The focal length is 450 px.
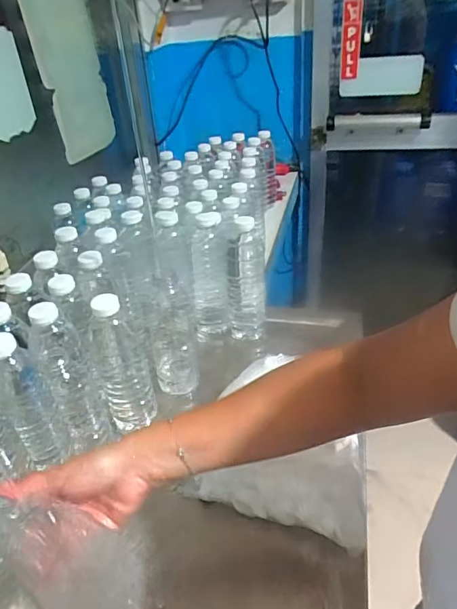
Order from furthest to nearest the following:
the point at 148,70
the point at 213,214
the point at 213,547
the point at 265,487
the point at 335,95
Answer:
the point at 335,95 → the point at 148,70 → the point at 213,214 → the point at 213,547 → the point at 265,487

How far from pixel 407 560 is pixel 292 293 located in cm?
105.8

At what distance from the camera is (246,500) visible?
49.6cm

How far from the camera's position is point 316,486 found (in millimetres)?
479

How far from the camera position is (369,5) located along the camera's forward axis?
204.5 cm

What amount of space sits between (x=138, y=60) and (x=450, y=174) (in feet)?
5.453

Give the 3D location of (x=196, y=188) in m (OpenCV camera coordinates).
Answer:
(-0.065, -0.235, 0.907)

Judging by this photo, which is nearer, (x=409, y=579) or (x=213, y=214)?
(x=213, y=214)

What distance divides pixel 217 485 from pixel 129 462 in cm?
13.9

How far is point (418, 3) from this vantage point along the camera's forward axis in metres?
2.135

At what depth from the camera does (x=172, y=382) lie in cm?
64.7

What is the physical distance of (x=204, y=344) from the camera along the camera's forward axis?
0.741 meters

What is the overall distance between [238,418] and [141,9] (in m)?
1.225

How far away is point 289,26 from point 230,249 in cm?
92.1

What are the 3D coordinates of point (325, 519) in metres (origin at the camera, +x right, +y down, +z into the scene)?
(0.100, 0.222, 0.463)

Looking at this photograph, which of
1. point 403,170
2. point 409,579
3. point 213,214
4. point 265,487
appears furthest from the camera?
point 403,170

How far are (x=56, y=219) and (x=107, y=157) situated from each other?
34.8 centimetres

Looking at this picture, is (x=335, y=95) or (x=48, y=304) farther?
(x=335, y=95)

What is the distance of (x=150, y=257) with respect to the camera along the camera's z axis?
757 millimetres

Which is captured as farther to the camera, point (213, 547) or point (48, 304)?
point (213, 547)

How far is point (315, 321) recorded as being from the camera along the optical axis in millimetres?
774

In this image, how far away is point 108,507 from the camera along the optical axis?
415mm

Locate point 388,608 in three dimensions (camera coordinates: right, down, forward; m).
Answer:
(0.415, 0.790, 1.165)
